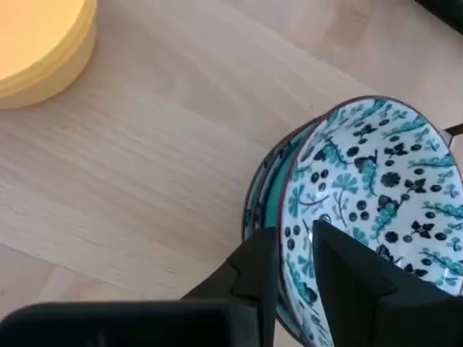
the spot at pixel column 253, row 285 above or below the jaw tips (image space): below
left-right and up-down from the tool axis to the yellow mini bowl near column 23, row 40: left by 11.1 cm; up by 6.5 cm
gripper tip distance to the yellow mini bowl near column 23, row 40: 13.6 cm
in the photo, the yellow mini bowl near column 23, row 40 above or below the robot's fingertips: above
